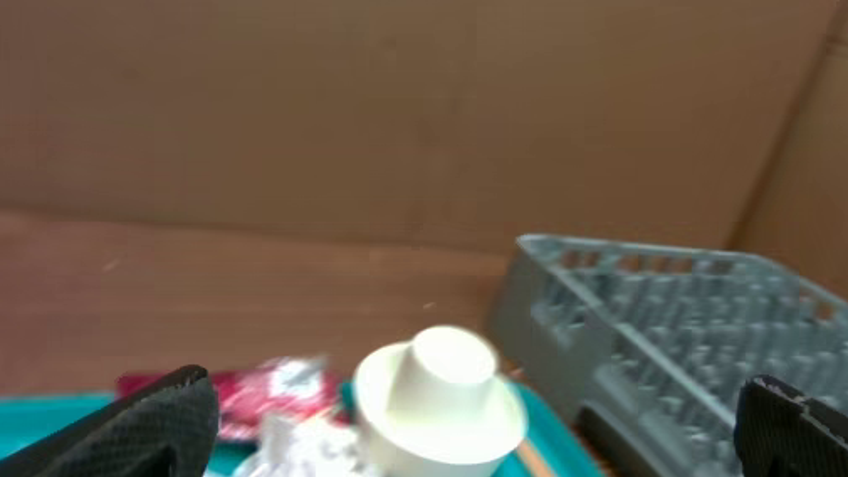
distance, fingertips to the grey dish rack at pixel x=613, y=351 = 37.6 cm.
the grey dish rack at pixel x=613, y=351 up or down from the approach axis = Down.
